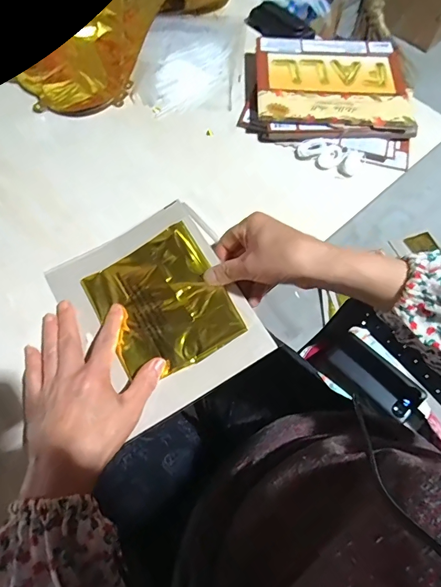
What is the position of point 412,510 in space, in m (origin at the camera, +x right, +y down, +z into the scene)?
(0.120, 0.136, 0.232)

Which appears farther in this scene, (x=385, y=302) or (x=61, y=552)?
(x=385, y=302)

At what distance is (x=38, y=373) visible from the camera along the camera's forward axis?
335 millimetres

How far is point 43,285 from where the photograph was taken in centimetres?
39.1

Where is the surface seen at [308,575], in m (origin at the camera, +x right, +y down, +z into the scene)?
(0.057, 0.182, 0.240)

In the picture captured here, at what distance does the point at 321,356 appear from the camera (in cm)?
65.3

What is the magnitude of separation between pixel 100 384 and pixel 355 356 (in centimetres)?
46.3

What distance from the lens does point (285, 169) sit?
0.466 meters

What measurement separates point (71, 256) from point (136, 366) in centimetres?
14.6

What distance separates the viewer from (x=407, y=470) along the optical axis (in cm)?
27.1

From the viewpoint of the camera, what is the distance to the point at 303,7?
108.4 cm

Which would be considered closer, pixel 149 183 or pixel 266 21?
pixel 149 183

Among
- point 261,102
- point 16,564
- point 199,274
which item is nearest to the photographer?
point 16,564

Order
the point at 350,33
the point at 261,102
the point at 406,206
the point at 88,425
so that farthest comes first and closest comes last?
the point at 350,33, the point at 406,206, the point at 261,102, the point at 88,425

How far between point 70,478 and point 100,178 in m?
0.327

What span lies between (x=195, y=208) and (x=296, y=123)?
17.2 cm

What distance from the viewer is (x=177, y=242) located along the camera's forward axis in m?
0.391

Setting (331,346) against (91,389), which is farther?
(331,346)

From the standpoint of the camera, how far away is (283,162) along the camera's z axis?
1.544ft

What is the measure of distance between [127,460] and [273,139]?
0.477 meters

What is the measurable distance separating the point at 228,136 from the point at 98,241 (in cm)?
22.0

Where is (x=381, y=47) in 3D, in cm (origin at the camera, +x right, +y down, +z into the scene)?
(22.5, -34.4, 51.9)

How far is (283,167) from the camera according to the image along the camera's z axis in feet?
1.533
